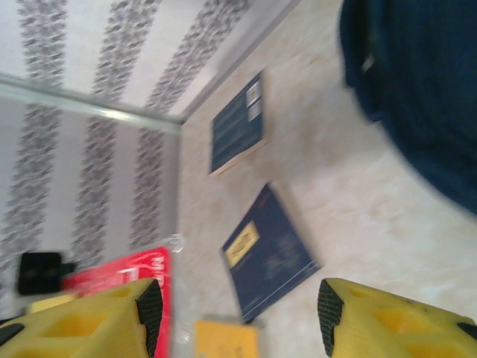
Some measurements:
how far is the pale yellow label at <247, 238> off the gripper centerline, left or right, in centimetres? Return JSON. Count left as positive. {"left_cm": -1.5}
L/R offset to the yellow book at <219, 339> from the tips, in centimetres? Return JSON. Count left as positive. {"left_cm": 3.1}
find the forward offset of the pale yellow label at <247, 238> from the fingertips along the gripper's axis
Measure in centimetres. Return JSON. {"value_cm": 29.8}
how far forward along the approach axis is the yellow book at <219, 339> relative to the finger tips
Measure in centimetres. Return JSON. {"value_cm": 25.0}
